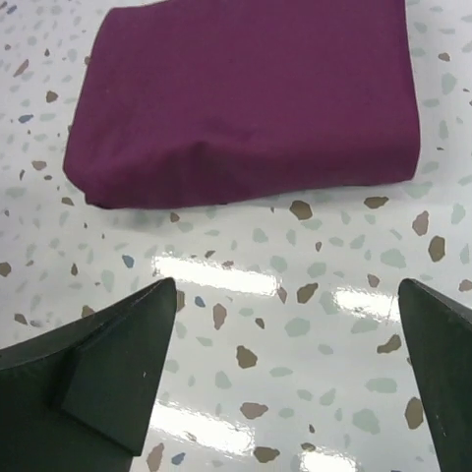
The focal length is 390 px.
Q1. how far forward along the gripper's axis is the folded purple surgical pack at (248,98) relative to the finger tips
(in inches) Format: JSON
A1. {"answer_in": 7.4}

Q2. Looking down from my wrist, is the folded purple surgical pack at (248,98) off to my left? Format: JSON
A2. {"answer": true}

